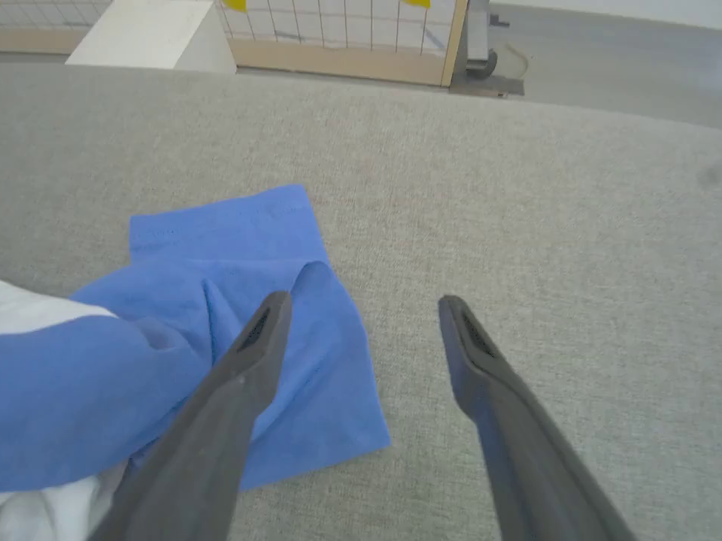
Find the distance between point (452,214) and the camera. Answer in millimetres. Answer in JSON. -> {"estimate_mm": 217}
distance from camera to point (644,397)? Answer in millimetres. Answer in JSON. -> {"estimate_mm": 174}
I'd like the distance from the camera to point (265,89). Answer in millimetres. Answer in JSON. -> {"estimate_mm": 275}
Find the distance between point (329,506) and the camera. Answer in millimetres. Answer in JSON. -> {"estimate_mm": 151}
Who's closer to the camera, point (168,205) or point (271,442)? Answer in JSON. -> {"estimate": "point (271,442)"}
Checking: how far is point (545,439) from my camera right now? Answer in millimetres. Answer in JSON. -> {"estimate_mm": 65}
